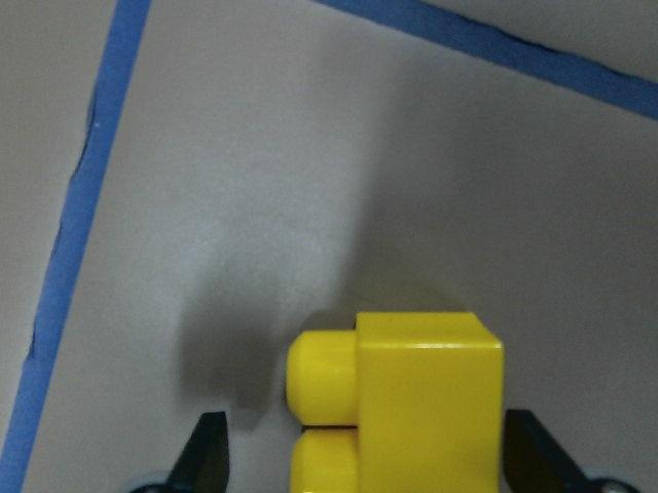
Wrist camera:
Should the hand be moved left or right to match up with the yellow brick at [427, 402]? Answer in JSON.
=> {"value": "right"}
